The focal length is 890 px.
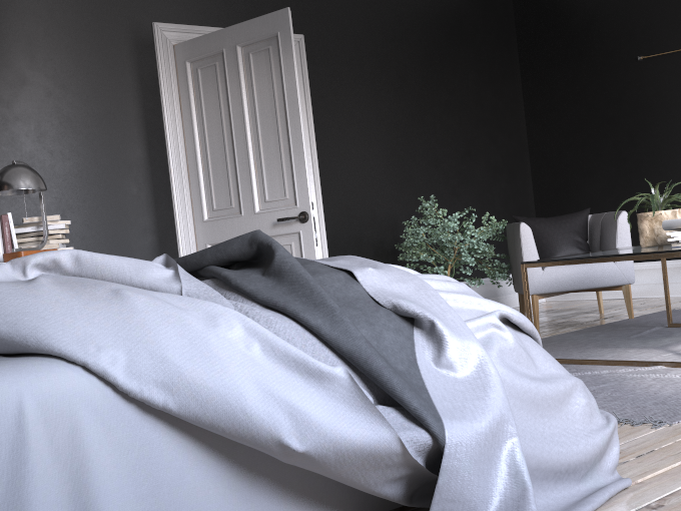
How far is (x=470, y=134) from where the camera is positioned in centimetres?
857

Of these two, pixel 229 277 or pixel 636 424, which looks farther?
pixel 636 424

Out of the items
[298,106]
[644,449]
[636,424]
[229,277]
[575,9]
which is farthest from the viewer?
[575,9]

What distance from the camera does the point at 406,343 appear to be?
89.1 inches

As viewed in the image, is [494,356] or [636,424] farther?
[636,424]

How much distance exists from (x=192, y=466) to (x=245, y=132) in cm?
438

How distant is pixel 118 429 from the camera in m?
1.88

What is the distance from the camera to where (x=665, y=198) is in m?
4.91

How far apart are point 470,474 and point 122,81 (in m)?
4.86

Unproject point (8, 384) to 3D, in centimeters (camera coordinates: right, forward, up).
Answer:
(-67, 175, -26)

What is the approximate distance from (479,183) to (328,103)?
1.93 meters

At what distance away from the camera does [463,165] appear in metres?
8.47

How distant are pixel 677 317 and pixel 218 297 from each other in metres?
5.00

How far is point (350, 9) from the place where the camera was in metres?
7.67

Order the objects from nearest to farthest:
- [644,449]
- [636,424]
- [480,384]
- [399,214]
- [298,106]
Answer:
1. [480,384]
2. [644,449]
3. [636,424]
4. [298,106]
5. [399,214]

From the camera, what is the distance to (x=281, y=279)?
7.59 ft

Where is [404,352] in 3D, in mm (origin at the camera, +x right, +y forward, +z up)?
(159, 2231, -242)

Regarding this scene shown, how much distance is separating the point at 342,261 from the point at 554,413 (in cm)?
75

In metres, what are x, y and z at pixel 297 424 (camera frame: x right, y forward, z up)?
(-0.09, 1.97, -0.38)

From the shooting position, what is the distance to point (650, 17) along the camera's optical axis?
8033 mm

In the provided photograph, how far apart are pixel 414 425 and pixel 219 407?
1.51ft

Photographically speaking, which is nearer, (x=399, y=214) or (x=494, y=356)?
(x=494, y=356)

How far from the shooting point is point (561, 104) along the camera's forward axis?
8.80 metres
